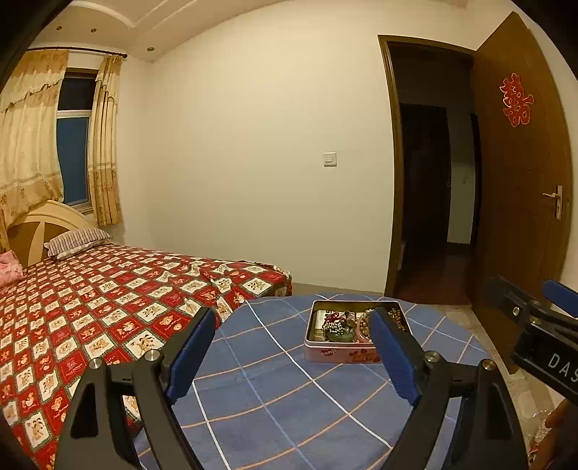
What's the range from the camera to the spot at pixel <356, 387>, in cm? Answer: It's about 29.6 centimeters away.
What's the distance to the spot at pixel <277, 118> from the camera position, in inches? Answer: The depth is 56.4 inches.
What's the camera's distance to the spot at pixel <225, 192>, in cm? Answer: I'd say 173.7 centimeters.
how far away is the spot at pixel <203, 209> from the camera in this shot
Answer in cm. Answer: Roughly 185.4 centimeters from the viewpoint.
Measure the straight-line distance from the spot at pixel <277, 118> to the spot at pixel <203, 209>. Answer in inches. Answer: Estimated: 39.6 inches.
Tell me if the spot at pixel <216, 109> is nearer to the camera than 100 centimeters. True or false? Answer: false
